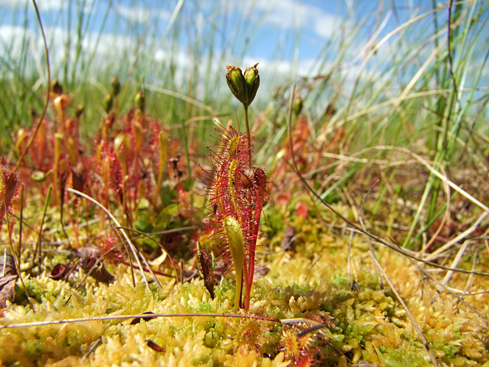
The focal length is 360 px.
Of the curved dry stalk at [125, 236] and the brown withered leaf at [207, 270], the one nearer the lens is the brown withered leaf.
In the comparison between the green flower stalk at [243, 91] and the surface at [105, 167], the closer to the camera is the green flower stalk at [243, 91].
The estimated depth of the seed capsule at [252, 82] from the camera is 101 millimeters.
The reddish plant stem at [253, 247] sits 117 millimeters from the camera.
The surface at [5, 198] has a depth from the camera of 120 millimeters.
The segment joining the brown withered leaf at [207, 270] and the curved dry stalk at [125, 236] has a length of 44 millimeters.
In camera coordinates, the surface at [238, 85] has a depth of 99 millimeters.
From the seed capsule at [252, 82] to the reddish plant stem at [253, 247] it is 52 millimeters.
